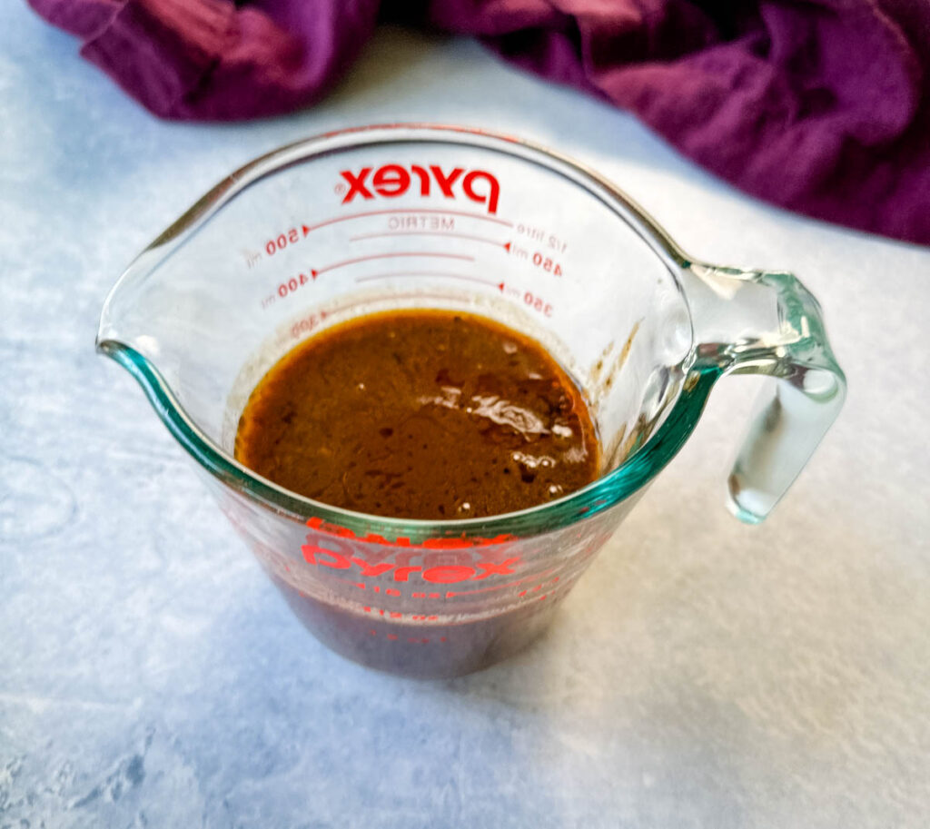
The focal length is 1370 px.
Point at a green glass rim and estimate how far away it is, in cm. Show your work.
Location: (418, 527)
Edge pixels: (106, 305), (701, 407)
Apparent size = sqrt((701 - 106)**2 + (407 - 305)**2) = 604 px
Real size ~ 11.6 cm
Distance = focal length * real size / apparent size = 1370 * 11.6 / 604 = 26.3 cm
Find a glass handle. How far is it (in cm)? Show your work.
Location: (773, 352)
Edge pixels: (748, 271), (786, 489)
Apparent size = sqrt((786 - 748)**2 + (489 - 271)**2) = 221 px
Real size ~ 4.5 cm
Distance = focal length * real size / apparent size = 1370 * 4.5 / 221 = 27.9 cm
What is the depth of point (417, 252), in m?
0.354
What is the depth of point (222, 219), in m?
0.306
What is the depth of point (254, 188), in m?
0.309
